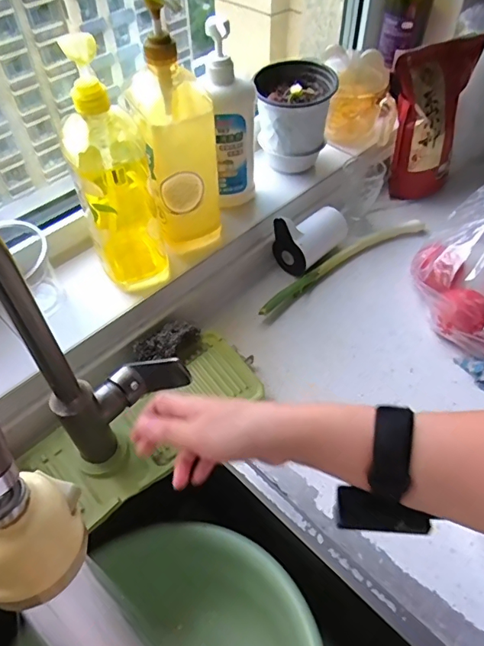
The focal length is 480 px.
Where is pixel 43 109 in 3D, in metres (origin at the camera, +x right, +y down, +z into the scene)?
(-0.283, -0.305, 0.690)

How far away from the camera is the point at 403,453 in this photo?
325mm

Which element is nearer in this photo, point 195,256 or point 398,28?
point 195,256

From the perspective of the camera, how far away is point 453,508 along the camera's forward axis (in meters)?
0.328

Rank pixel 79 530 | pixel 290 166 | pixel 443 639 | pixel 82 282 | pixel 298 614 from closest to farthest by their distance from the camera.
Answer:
pixel 79 530
pixel 443 639
pixel 298 614
pixel 82 282
pixel 290 166

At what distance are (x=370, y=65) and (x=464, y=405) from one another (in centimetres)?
56.3

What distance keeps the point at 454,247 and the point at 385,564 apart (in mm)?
408

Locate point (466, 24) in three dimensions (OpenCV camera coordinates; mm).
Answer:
(367, -486, 789)

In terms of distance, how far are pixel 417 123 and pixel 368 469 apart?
0.639m

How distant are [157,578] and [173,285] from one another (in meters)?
0.370

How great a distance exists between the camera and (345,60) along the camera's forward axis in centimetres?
80.9

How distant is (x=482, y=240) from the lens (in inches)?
26.91

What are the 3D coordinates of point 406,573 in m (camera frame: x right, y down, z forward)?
(0.167, 0.254, 0.492)

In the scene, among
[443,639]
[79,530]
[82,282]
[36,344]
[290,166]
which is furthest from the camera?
[290,166]

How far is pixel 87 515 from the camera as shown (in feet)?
1.701

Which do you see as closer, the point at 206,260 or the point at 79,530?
the point at 79,530

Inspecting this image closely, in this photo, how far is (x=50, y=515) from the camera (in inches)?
8.85

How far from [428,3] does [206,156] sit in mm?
516

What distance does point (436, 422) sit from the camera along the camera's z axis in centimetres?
33.5

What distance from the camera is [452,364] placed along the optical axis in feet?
2.133

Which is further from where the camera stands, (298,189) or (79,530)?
(298,189)

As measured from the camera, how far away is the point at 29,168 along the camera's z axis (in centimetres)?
77.0

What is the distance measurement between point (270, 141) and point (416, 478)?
58.6 cm
